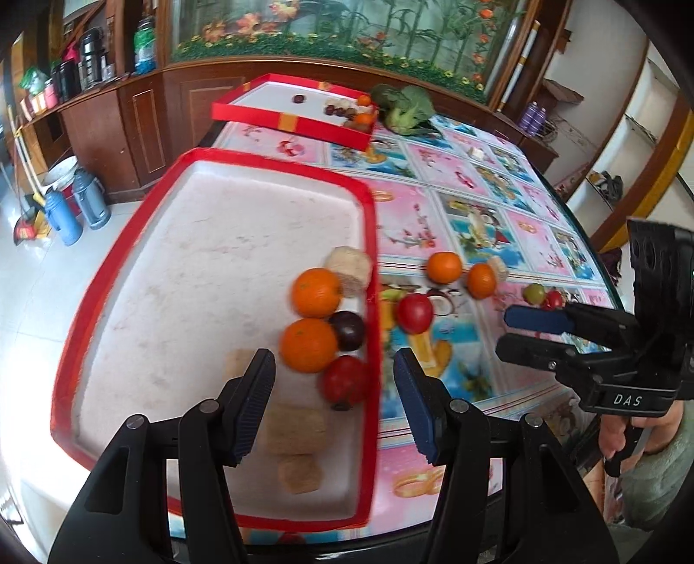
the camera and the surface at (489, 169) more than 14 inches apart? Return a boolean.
True
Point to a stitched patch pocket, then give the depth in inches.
Not found
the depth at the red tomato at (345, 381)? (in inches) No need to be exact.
6
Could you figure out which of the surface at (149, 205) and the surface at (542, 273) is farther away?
surface at (542, 273)
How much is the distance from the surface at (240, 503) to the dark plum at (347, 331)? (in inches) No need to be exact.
5
